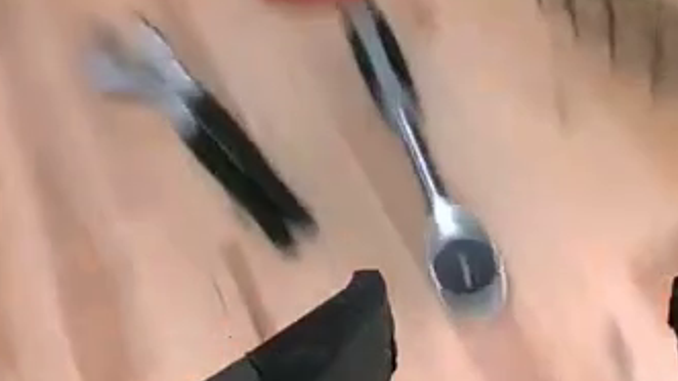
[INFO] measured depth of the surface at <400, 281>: 34.1 centimeters
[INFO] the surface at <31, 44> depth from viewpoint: 48.2 centimeters
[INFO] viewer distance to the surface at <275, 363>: 7.5 centimeters
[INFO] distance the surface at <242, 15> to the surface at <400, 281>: 20.8 centimeters
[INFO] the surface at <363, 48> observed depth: 38.1 centimeters
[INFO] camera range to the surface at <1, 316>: 40.3 centimeters
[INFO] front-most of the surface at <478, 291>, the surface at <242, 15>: the surface at <478, 291>
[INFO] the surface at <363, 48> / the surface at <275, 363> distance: 32.2 centimeters
